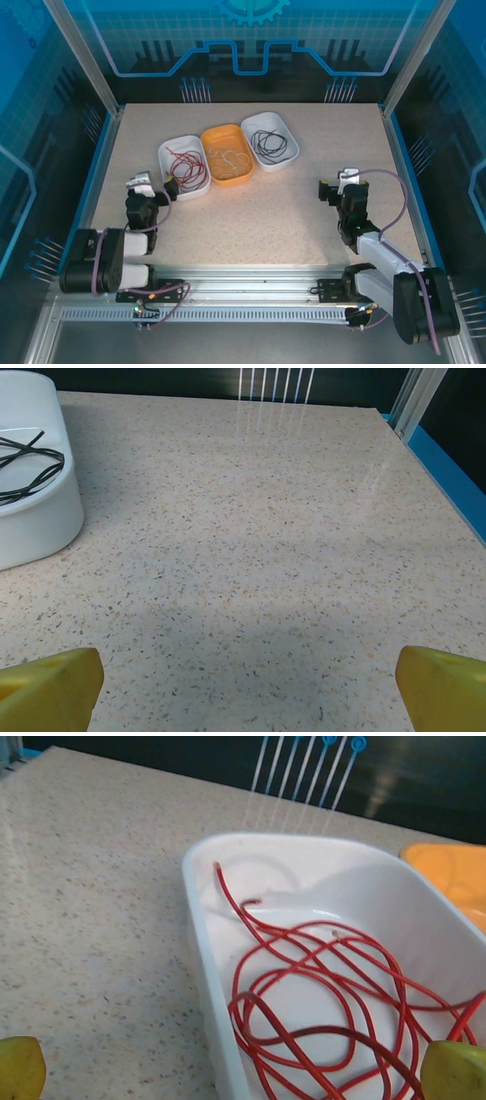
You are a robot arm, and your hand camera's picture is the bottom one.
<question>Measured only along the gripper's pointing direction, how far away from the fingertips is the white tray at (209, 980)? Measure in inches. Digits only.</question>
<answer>2.3</answer>
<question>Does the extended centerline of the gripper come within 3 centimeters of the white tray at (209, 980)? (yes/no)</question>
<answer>Yes.</answer>
